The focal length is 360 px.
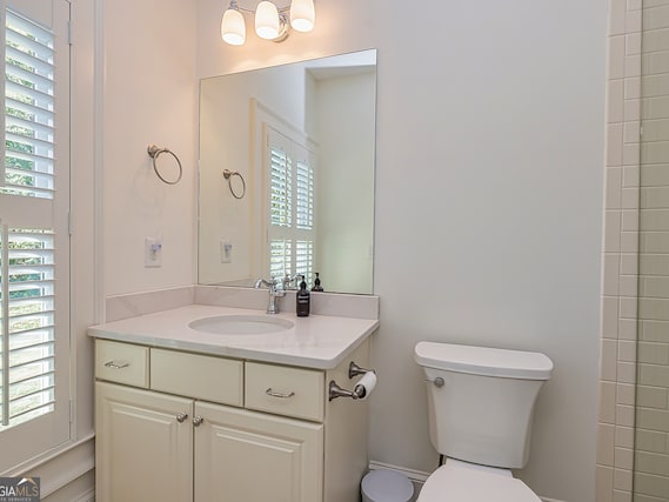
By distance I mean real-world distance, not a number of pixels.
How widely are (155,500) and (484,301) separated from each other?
1.43 m

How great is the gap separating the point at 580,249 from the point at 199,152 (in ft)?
6.02

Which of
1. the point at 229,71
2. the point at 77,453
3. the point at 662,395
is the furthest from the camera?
the point at 229,71

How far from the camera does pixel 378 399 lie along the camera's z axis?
1.62 meters

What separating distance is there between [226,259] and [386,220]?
0.88m

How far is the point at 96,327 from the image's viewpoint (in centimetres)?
140

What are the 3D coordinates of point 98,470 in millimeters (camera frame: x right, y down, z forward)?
(-903, 841, 1403)

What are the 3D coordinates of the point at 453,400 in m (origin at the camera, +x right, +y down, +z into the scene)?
(0.43, 0.54, 1.30)

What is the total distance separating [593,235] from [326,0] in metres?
1.53

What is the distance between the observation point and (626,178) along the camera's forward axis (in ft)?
3.90

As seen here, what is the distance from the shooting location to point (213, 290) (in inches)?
75.5

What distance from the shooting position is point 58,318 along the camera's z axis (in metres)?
1.29

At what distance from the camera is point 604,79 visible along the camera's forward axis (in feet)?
4.24

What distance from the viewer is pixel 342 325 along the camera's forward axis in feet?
4.89

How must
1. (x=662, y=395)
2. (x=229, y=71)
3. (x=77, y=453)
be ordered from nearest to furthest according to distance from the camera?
1. (x=662, y=395)
2. (x=77, y=453)
3. (x=229, y=71)

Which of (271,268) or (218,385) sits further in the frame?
(271,268)

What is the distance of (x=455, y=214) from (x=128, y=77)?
4.95ft

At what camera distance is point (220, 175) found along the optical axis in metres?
1.91

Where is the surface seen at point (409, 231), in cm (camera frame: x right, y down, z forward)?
(33, -9, 156)

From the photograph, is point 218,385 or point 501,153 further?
point 501,153

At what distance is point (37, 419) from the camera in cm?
124

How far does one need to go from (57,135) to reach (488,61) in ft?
5.36

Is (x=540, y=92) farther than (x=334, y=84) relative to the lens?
No
